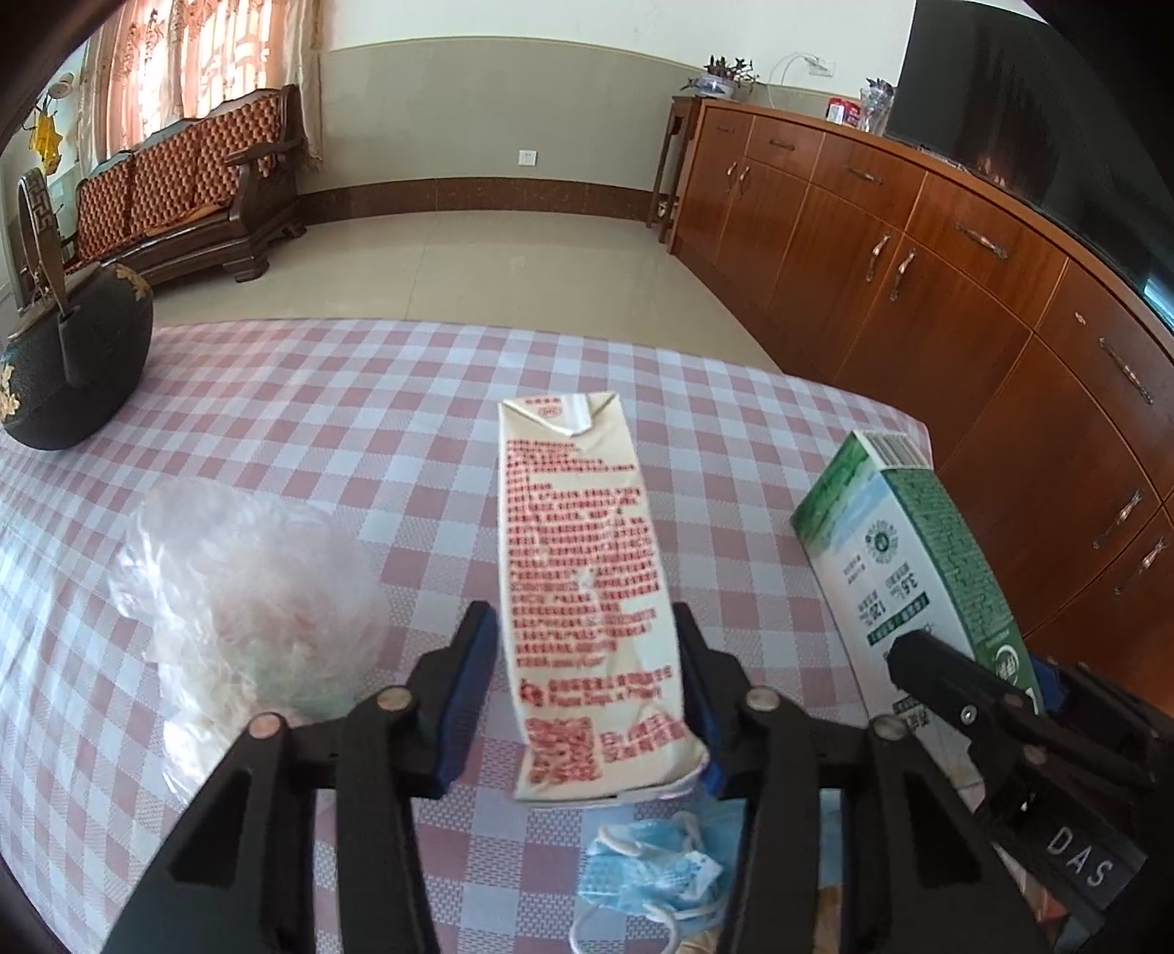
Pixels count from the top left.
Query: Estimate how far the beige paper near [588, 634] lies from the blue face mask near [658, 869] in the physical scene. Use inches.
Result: 2.3
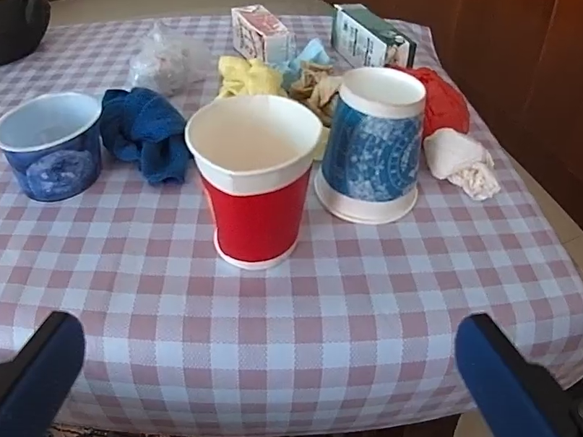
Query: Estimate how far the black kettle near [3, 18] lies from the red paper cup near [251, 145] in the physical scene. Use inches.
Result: 17.4
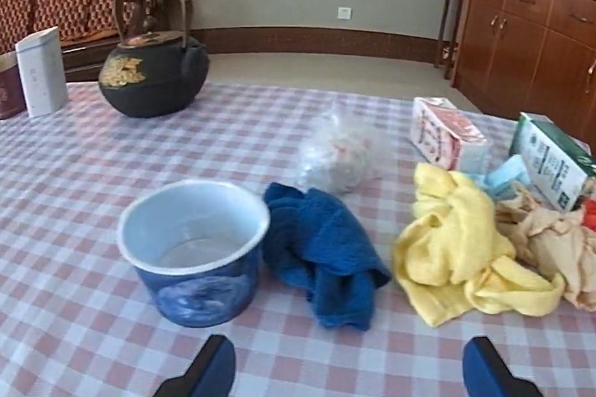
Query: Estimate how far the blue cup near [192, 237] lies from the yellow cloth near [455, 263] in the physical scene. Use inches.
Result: 6.7
